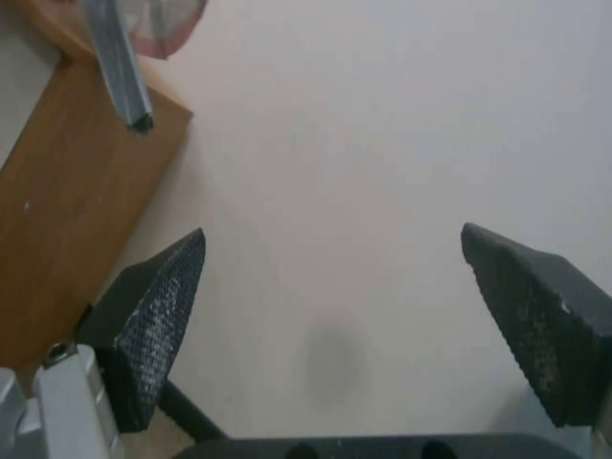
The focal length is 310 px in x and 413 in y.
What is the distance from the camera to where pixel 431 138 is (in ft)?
1.85

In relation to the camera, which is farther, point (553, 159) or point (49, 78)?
point (553, 159)

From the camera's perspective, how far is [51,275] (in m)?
0.48

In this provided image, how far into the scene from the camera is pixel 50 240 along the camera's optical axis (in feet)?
1.41

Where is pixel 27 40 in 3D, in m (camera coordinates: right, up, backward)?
(-0.280, 0.144, -0.309)

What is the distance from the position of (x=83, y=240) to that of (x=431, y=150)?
0.62 m

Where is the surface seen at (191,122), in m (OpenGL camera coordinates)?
(-0.234, 0.167, -0.635)

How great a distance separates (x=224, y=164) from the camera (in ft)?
2.12

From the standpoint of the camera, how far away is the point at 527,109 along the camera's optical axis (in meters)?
0.53

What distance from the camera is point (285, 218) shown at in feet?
2.13

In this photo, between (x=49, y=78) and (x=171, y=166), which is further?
(x=171, y=166)

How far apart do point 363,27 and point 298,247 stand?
0.35 m

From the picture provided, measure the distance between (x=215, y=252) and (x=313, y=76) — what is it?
34.3cm

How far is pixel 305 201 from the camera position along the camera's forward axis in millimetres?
639

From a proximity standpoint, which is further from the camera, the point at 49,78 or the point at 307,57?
the point at 307,57

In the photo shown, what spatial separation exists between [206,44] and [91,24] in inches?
12.55

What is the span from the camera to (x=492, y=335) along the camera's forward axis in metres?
0.57

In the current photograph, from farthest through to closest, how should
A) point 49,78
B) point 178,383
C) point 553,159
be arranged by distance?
1. point 178,383
2. point 553,159
3. point 49,78

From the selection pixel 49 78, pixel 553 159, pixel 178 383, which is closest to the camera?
pixel 49 78

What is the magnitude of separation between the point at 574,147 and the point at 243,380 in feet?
2.38

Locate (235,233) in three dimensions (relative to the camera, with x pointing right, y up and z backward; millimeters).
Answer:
(-149, -5, -661)

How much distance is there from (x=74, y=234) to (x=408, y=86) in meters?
0.60

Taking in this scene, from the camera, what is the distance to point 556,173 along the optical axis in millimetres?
528
